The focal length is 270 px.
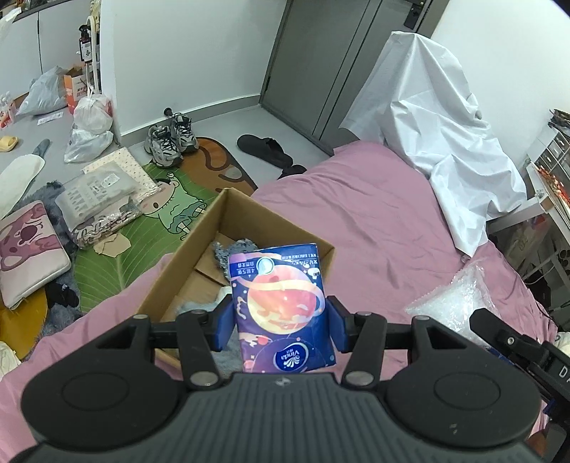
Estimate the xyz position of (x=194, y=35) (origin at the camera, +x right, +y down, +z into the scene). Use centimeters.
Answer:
(-39.2, -90.9, 88.2)

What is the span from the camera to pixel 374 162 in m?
0.615

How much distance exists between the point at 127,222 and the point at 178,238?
206mm

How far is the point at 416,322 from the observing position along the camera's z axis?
0.090 metres

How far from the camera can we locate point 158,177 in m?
0.998

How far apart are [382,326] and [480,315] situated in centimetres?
11.6

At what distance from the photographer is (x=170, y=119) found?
1.112 metres

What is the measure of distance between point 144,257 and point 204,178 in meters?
0.433

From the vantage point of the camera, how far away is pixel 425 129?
2.164 ft

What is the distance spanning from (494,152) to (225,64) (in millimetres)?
1276

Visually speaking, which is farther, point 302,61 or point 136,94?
point 302,61

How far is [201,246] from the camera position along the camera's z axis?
0.328 metres

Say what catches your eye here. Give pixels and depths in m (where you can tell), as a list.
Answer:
- slipper [264,150]: 1.192 m
- open cardboard box [249,210]: 0.324 m
- pink bed sheet [356,221]: 0.464 m
- blue tissue pack [281,306]: 0.129 m
- green mat [143,228]: 0.852 m
- grey plush toy [232,251]

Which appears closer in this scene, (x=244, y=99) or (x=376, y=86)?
(x=376, y=86)

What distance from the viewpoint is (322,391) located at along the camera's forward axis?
5.5 centimetres

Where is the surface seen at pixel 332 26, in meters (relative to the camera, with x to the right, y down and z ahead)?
(0.247, -1.049, 0.987)

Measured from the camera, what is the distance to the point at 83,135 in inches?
33.90

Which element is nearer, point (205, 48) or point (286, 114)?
point (205, 48)
